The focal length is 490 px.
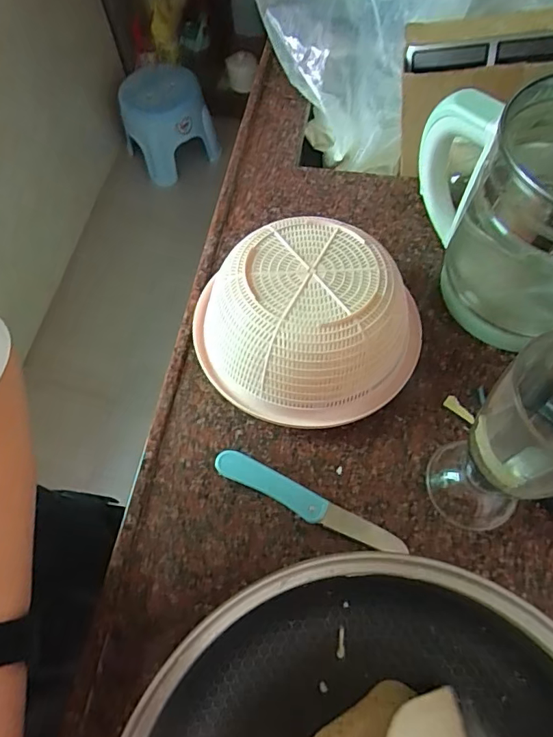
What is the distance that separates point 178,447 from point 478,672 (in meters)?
0.276

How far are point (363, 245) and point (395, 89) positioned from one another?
26.3 cm

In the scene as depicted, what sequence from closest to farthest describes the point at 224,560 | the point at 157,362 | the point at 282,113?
1. the point at 224,560
2. the point at 282,113
3. the point at 157,362

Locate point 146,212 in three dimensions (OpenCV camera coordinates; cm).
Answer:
(-41.0, -49.2, 154.9)

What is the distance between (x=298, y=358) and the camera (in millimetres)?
383

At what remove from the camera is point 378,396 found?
0.423 metres

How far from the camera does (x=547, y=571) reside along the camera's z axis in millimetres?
378

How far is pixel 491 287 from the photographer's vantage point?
1.527 feet

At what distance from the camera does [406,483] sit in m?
0.414

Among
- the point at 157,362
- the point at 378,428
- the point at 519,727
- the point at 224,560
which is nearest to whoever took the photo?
the point at 519,727

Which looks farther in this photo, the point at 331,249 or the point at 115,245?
the point at 115,245

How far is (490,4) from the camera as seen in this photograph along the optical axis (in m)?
0.490

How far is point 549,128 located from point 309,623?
0.430 m

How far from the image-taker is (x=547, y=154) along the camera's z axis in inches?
17.05

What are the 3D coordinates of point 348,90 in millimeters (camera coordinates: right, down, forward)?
(87, -334, 591)

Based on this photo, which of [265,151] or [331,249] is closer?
[331,249]

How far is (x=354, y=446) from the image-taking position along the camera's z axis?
429 mm

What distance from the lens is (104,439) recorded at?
1.321m

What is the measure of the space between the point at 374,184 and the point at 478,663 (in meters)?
0.469

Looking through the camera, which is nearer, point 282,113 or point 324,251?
point 324,251

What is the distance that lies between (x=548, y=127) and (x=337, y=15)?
28.8 cm

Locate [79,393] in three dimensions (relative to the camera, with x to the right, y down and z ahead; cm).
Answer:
(-52.2, 6.6, 130.2)

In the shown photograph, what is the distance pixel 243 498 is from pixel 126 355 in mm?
976
